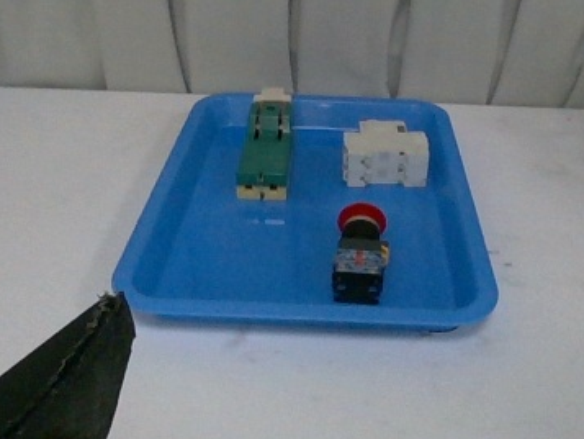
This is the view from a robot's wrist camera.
> What's the camera's distance to the spot at (174, 235)?
[A] 1123mm [B] 538mm
[B]
> Give the range difference of the spot at (46, 82) relative to the spot at (530, 277).
[A] 151mm [B] 254mm
[B]
> What depth does the camera see the spot at (26, 407) at?
[A] 77mm [B] 167mm
[A]
> What depth would a depth sensor at the camera report for the spot at (377, 184)?
[A] 596mm [B] 1058mm [C] 3341mm [D] 1880mm
[A]
> The spot at (553, 181) or the spot at (167, 334): which one is nearer the camera?
[A] the spot at (553, 181) [B] the spot at (167, 334)
[B]
